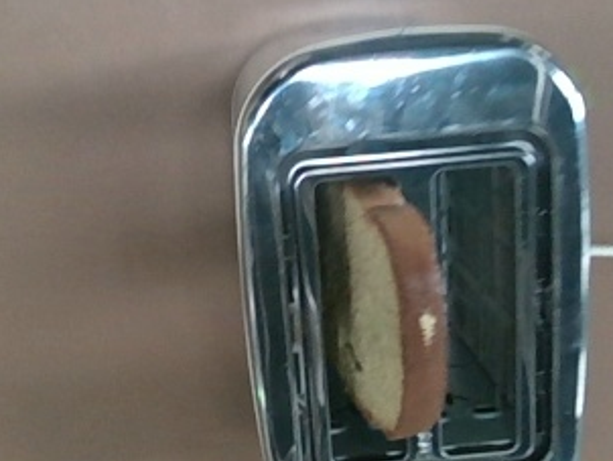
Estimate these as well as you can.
camera distance: point x=394, y=177 less than point x=603, y=439? Format: JSON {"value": true}
How far does point x=398, y=297 lie from the point of view of this shot? I need it in centimeters. Format: JSON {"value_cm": 31.0}
Depth to point x=504, y=165, please. I need it in centimeters. Format: JSON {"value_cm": 35.0}
Report the point-to-point distance between point x=457, y=163 and point x=167, y=325. I need it in centimeters. Format: JSON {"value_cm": 27.6}
Tell me which of point x=37, y=370 and point x=457, y=163 sits nearer to the lens. Format: JSON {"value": "point x=457, y=163"}
